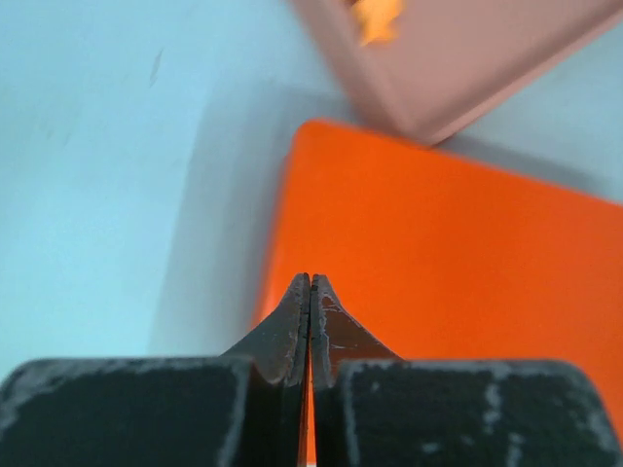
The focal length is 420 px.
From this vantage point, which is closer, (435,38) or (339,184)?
(339,184)

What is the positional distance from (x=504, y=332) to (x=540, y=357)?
32 millimetres

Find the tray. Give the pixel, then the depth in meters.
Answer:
(446,78), 0.343 meters

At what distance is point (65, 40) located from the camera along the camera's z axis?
27.4 cm

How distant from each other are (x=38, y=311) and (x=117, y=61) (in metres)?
0.170

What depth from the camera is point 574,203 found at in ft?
0.944

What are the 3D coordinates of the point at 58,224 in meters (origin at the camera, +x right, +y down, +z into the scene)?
(-0.159, -0.006, 0.263)

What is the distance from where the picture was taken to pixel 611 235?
294 millimetres

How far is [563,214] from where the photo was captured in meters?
0.284

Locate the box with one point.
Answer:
[485, 292]

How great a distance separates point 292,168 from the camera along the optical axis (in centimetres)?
24.5

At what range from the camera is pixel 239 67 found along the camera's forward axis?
305 millimetres

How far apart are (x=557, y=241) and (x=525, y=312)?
0.055 metres

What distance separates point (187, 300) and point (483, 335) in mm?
193

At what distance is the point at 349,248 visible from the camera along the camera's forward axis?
9.62 inches

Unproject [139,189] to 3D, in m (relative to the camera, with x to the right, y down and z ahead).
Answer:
(-0.114, -0.029, 0.278)

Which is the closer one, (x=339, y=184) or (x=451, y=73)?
(x=339, y=184)

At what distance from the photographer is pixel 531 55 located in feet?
1.215

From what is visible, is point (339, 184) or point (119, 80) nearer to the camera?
point (339, 184)
